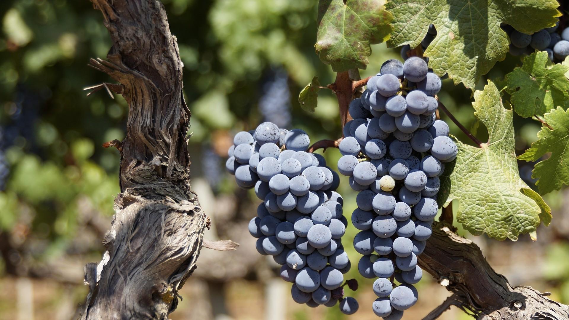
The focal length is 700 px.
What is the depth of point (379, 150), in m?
0.397
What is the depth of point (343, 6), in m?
0.412
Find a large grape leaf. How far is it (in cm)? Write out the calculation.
Pixel: (492, 179)
Edges: (478, 91), (502, 239)
Span in the image = √((502 − 478)² + (239 − 91)²) = 150 px
Real span ≈ 8.8 cm
Depth = focal length × real span / span in the image = 700 × 8.8 / 150 = 41.1 cm
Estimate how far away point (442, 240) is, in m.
0.432
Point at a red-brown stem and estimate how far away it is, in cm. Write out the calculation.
Pixel: (343, 94)
Edges: (342, 72), (343, 127)
Span in the image = √((343 − 342)² + (127 − 72)²) = 55 px
Real span ≈ 3.5 cm
Depth = focal length × real span / span in the image = 700 × 3.5 / 55 = 44.5 cm
